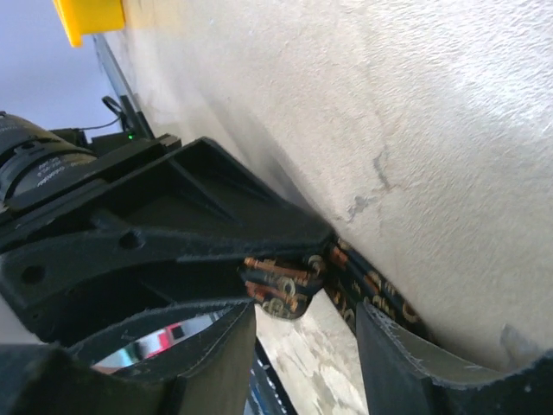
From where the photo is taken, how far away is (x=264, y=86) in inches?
7.42

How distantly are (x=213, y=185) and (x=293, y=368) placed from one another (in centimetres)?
17.1

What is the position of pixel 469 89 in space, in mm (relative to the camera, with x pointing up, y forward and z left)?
(29, 89, -48)

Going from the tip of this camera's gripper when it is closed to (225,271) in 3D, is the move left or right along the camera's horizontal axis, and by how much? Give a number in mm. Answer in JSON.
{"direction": "left", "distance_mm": 35}

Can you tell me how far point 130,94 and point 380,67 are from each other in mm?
566

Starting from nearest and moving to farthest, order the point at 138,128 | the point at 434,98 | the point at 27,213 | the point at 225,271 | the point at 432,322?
the point at 434,98 < the point at 432,322 < the point at 27,213 < the point at 225,271 < the point at 138,128

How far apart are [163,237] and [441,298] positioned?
10.5 cm

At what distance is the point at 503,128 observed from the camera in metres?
0.084

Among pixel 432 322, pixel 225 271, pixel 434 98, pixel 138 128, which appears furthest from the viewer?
pixel 138 128

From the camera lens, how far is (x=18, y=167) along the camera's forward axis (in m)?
0.189

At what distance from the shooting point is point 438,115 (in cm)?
10.0

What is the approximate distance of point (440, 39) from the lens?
0.093 metres

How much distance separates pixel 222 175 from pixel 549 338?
145 mm

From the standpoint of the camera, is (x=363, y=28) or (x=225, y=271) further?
(x=225, y=271)

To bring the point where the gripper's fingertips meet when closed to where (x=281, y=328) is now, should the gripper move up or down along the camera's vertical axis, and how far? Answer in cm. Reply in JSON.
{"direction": "down", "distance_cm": 5.2}

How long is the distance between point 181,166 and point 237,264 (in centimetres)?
5.3

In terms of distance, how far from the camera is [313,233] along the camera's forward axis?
0.537 feet

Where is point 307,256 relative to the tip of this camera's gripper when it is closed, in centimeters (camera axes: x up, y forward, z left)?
(1.7, 1.8, -0.3)

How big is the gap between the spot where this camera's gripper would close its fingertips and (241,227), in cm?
4.3

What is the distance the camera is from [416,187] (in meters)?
0.115

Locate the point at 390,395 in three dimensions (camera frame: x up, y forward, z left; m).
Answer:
(-0.040, 0.076, -0.024)

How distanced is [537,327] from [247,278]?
11.3 cm

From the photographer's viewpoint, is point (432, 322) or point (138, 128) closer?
point (432, 322)

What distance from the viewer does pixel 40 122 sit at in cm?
79.3

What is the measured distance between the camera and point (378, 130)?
12.4 centimetres

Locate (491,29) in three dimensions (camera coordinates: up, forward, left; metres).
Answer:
(0.040, 0.081, -0.048)

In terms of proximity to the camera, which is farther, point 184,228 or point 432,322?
point 184,228
